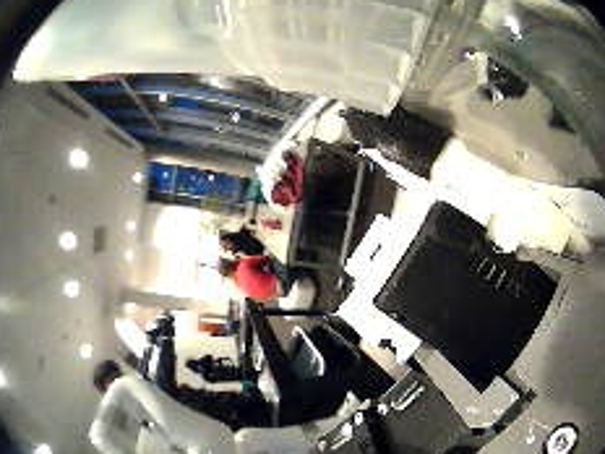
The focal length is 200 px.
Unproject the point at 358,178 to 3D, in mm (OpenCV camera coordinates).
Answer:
(444, -396, 1542)

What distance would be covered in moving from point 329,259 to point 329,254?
5.4 centimetres

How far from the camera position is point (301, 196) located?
1363mm

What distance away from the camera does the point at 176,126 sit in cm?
431.5

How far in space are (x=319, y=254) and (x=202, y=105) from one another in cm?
442.3

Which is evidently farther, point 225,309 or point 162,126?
point 225,309

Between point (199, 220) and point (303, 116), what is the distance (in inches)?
179.69

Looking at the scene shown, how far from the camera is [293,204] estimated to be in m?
1.434

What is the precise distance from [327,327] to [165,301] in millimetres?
5995

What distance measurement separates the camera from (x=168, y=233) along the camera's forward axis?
557.9 cm

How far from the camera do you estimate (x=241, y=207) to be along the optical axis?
638.9 centimetres

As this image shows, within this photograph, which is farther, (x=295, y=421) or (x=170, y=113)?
(x=170, y=113)

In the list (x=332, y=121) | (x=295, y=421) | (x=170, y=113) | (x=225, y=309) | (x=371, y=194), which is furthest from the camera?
(x=225, y=309)

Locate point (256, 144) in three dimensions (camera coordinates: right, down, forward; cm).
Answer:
(-120.4, -215.5, 499.2)

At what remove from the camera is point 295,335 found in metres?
1.026

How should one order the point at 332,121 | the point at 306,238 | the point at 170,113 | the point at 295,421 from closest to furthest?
the point at 295,421 → the point at 332,121 → the point at 306,238 → the point at 170,113

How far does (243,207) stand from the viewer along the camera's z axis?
6.431m

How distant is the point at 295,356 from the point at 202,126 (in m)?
5.404

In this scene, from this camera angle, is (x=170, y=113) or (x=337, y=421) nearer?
(x=337, y=421)

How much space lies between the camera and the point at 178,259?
5578 millimetres

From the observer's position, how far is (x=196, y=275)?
5.708 m

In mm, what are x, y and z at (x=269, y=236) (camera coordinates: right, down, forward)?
(-326, 87, 1964)

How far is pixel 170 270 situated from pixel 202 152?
3682mm
